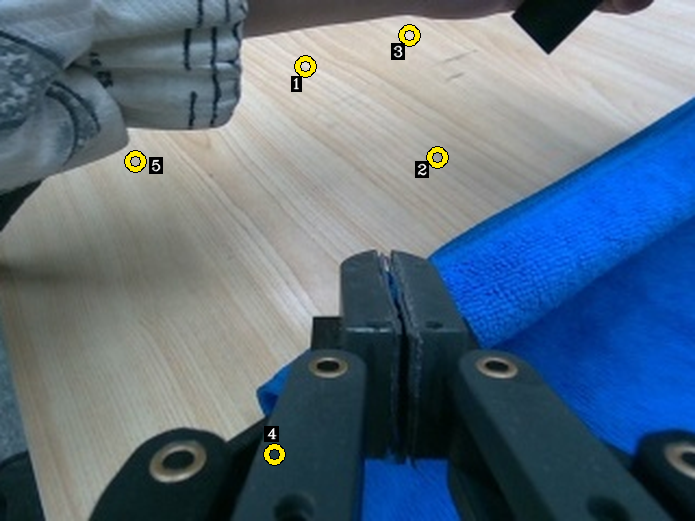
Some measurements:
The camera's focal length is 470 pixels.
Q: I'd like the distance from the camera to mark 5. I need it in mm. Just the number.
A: 274
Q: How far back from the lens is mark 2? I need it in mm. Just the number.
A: 268
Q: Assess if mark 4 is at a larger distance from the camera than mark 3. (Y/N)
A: N
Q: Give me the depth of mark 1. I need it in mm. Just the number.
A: 343
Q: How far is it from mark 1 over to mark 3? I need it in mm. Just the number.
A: 91
